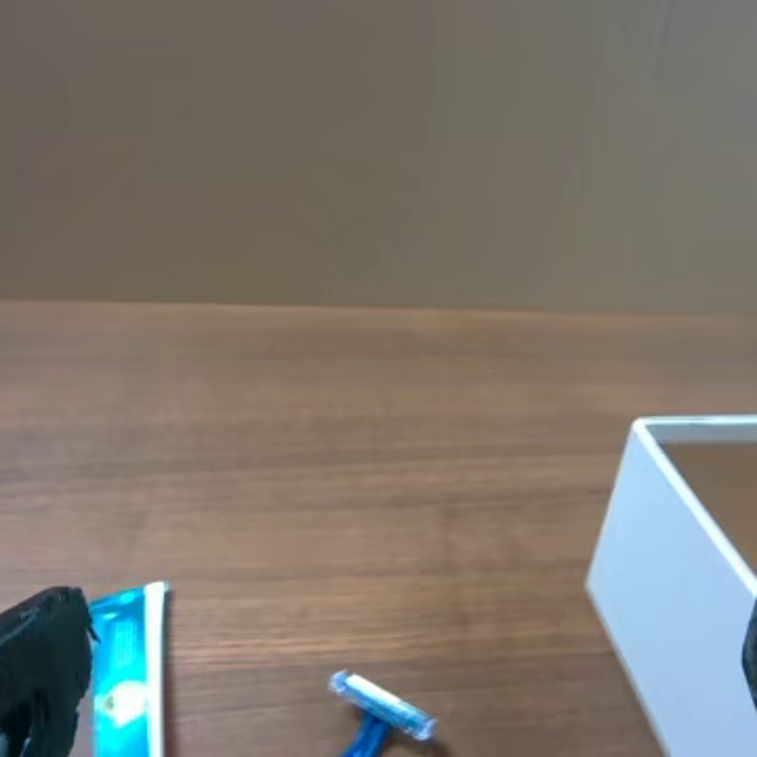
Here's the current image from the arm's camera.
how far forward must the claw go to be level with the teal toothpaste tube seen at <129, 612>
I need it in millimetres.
I'd say 152 millimetres.

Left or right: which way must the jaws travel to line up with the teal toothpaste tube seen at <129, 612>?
From what I can see, left.

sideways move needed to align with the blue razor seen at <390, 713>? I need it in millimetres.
Just about 12 millimetres left.

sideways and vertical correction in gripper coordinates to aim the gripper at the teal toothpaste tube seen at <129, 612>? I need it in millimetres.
Move the gripper 128 millimetres left and 151 millimetres down.

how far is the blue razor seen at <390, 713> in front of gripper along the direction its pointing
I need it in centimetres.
Looks like 10.6 centimetres.

